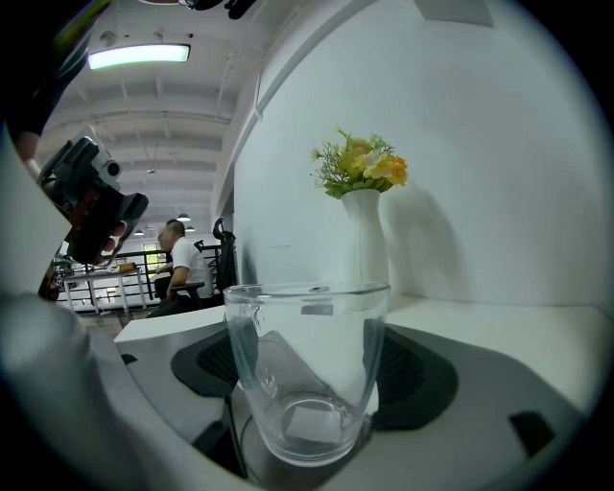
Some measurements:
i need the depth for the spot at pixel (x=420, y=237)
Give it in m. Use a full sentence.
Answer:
Measured from the camera, the spot at pixel (x=420, y=237) is 0.281 meters away.
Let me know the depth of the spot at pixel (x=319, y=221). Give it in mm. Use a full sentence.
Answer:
In this image, the depth of the spot at pixel (x=319, y=221) is roughly 546 millimeters.
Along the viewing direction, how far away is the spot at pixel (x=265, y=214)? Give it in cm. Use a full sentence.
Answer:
In camera coordinates, the spot at pixel (x=265, y=214) has a depth of 95.8 centimeters.
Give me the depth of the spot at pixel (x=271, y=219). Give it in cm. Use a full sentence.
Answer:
Relative to the camera, the spot at pixel (x=271, y=219) sits at a depth of 87.5 centimeters.
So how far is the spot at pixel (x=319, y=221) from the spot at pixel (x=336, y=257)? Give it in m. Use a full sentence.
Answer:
The distance separating the spot at pixel (x=319, y=221) and the spot at pixel (x=336, y=257) is roughly 0.155 meters.
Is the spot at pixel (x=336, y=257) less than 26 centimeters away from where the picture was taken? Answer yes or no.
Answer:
No
